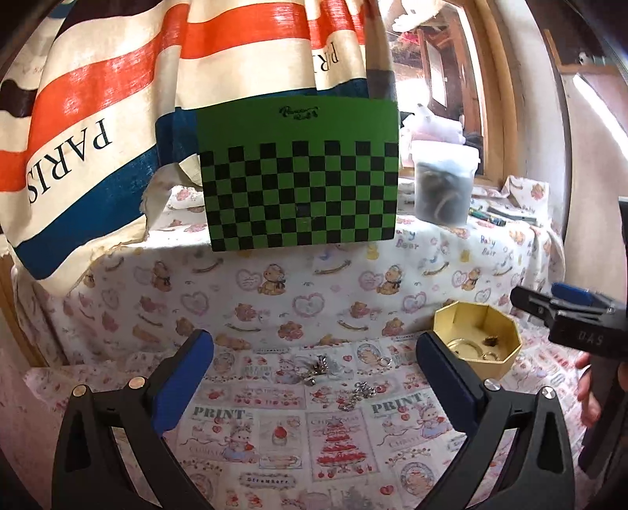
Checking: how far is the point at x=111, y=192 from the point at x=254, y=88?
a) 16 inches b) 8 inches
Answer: b
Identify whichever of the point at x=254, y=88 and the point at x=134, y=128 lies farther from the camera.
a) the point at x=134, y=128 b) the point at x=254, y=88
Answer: b
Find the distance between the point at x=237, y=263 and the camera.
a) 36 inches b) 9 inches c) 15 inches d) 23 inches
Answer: b
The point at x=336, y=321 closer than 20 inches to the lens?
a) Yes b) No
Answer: a
